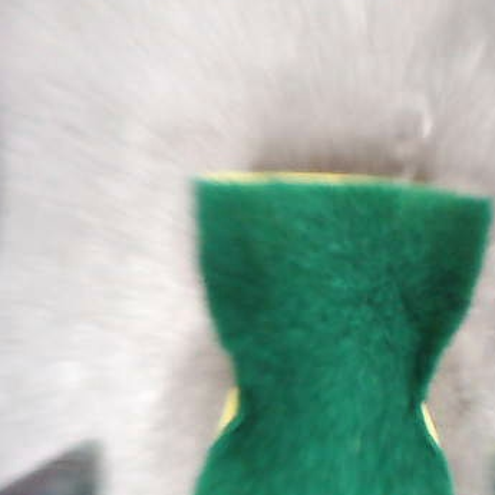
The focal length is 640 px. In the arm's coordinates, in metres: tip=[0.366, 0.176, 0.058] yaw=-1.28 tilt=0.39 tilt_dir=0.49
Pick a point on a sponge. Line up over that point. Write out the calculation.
Sponge: at (339, 276)
Where the gripper would land: (303, 443)
Gap right in the image ~ 0.007 m
Gap up in the image ~ 0.039 m
Image right, in the arm's axes = (cos(yaw), sin(yaw)) = (cos(-1.28), sin(-1.28)) = (0.287, -0.958)
Image up, in the arm's axes = (-sin(yaw), cos(yaw)) = (0.958, 0.287)
Move = gap right * image right + gap up * image up = 0.007 * (0.287, -0.958) + 0.039 * (0.958, 0.287) = (0.039, 0.004) m
Goal = tip + move = (0.366, 0.176) + (0.039, 0.004) = (0.405, 0.180) m
Length of the move = sqrt(0.039**2 + 0.004**2) = 0.039 m
Lined up to begin with (within 0.02 m)? 0.039 >= 0.02, so no
